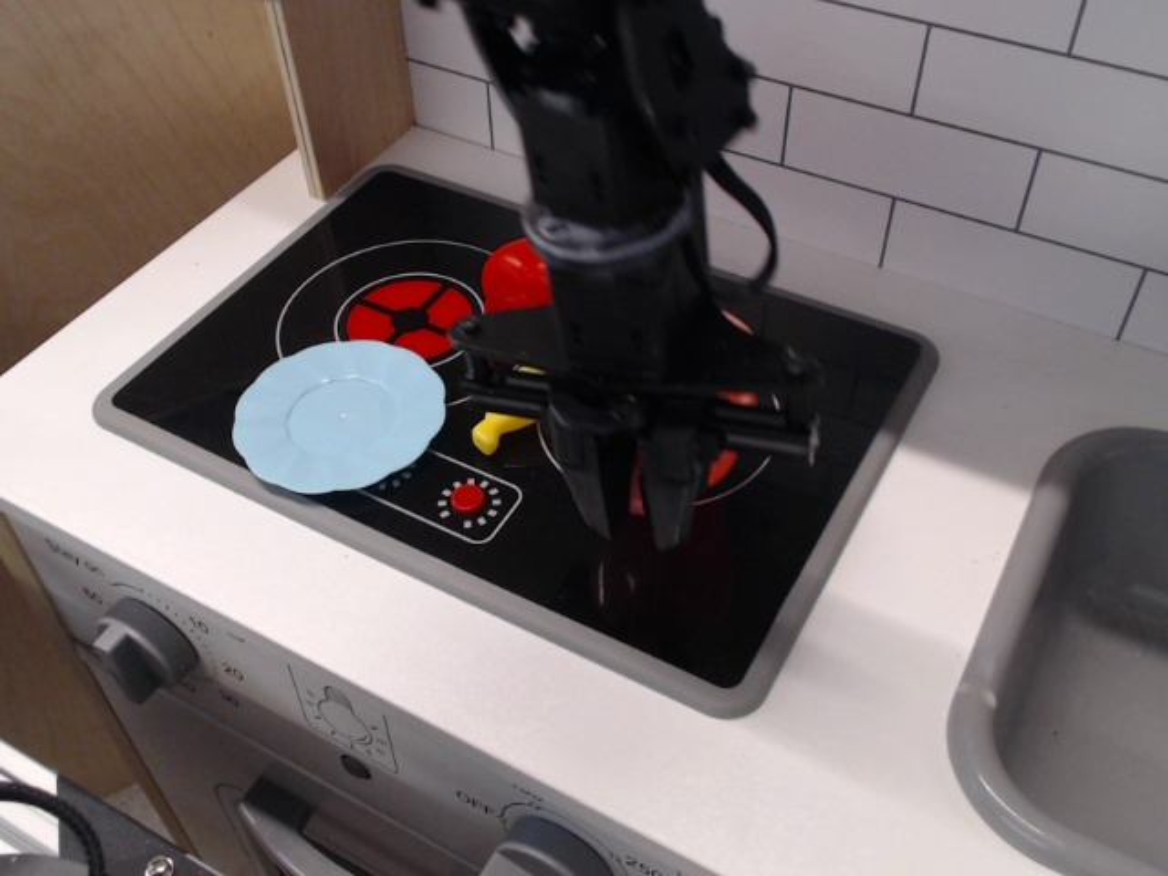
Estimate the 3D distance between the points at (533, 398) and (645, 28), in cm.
12.4
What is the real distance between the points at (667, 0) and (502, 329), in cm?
11.3
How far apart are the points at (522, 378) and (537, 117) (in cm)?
9.3
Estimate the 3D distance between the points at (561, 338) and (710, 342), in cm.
4.0
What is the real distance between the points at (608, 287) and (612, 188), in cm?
3.0
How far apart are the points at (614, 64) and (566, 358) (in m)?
0.08
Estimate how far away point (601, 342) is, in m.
0.28
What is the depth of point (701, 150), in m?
0.24
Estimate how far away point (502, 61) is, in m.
0.24
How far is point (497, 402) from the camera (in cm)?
31.8
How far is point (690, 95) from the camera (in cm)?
23.2
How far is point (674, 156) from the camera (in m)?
0.23
